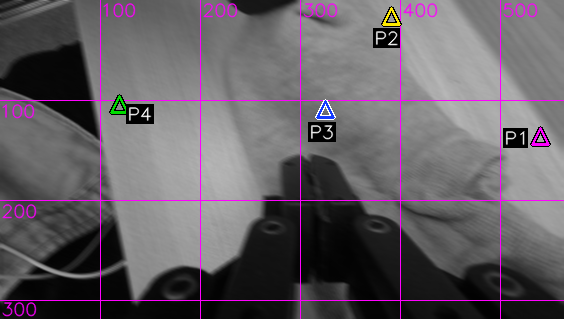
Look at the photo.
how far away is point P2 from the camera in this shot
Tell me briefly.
Estimated at 131 mm.

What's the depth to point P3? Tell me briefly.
It's about 108 mm away.

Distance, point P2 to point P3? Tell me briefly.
My estimate is 62 mm.

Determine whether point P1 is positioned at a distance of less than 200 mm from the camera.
Yes

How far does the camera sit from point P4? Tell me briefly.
It's roughly 132 mm from the lens.

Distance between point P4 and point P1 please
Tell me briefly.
roughly 176 mm

